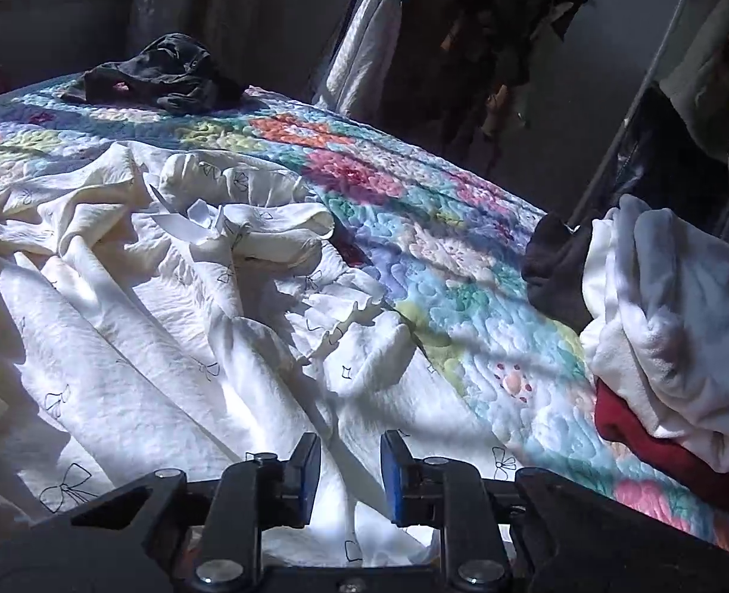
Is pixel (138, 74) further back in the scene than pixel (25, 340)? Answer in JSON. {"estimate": true}
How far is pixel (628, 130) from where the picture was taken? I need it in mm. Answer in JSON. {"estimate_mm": 971}
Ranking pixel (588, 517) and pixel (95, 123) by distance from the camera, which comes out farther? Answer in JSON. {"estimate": "pixel (95, 123)"}
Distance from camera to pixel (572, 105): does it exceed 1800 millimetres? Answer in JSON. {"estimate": false}
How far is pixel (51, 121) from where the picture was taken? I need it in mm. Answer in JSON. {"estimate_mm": 551}
